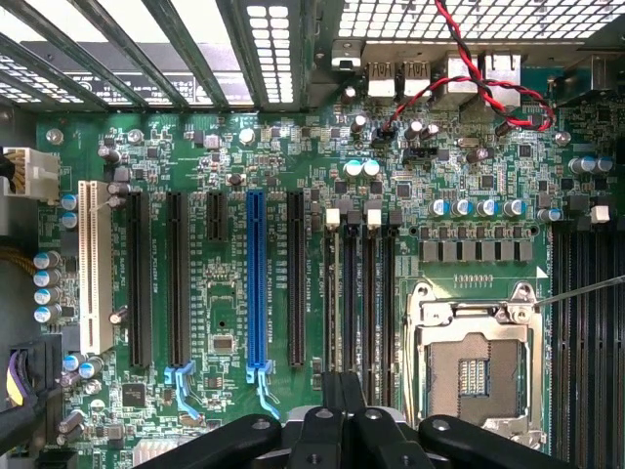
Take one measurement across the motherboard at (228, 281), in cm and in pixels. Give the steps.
Actual size ≈ 28.4 cm
Edges: (42, 287), (573, 271)
Size in the image = √((573 − 42)² + (287 − 271)²) = 531 px
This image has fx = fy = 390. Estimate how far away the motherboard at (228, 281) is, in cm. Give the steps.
Distance from the camera = focal length × actual size ÷ size in the image = 390 × 28.4 ÷ 531 = 20.9 cm
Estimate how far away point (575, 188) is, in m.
0.210
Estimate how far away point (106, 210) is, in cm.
19.5
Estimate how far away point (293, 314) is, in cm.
20.4
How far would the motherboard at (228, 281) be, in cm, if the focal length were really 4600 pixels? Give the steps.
Distance from the camera = focal length × actual size ÷ size in the image = 4600 × 28.4 ÷ 531 = 246.0 cm
